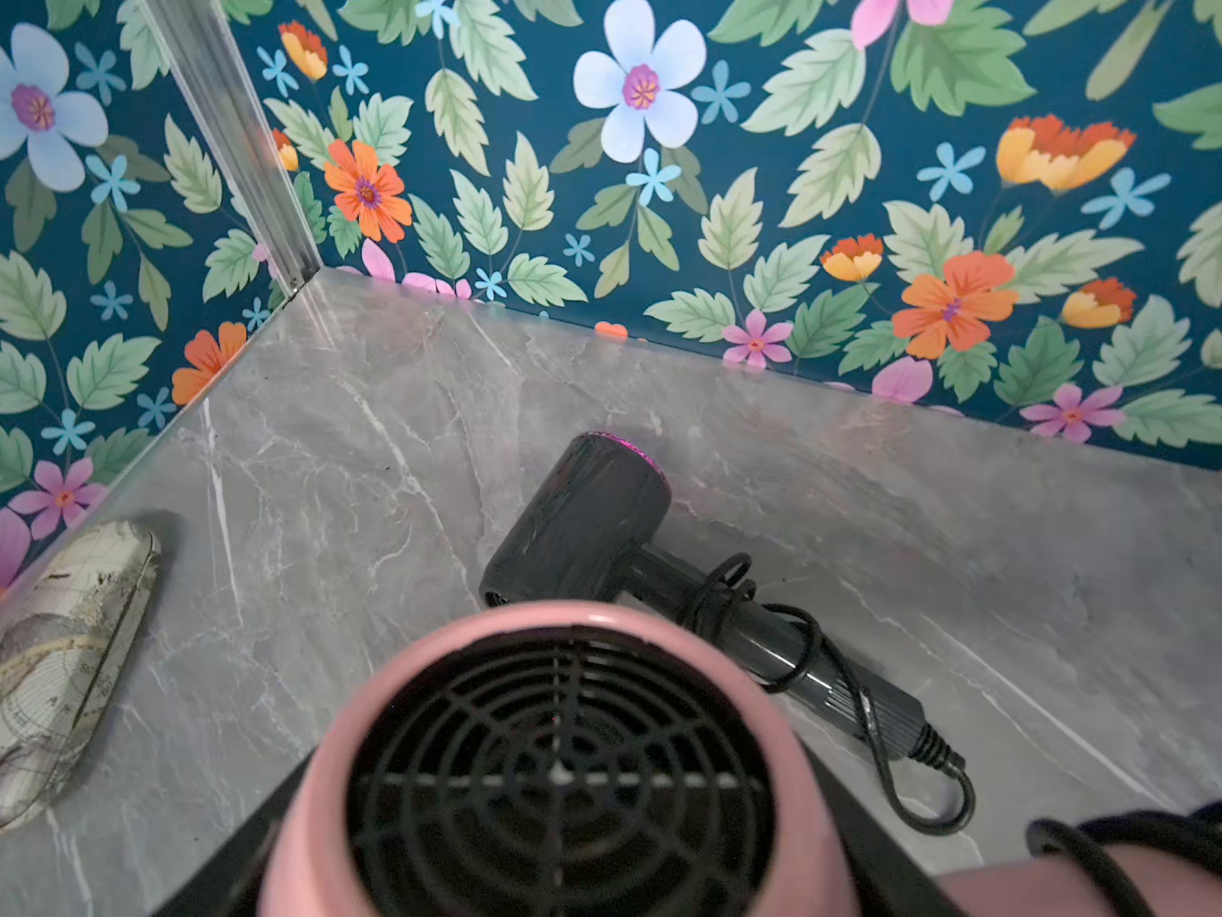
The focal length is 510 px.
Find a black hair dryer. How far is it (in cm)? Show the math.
Pixel: (576, 549)
Edges: (527, 507), (924, 716)
Apparent size = √((924 − 527)² + (716 − 507)²) = 449 px
Real size ≈ 23.3 cm
Distance from the camera = focal length × real size ÷ apparent size = 510 × 23.3 ÷ 449 = 26.5 cm
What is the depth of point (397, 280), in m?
0.538
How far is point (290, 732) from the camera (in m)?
0.289
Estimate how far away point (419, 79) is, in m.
0.387
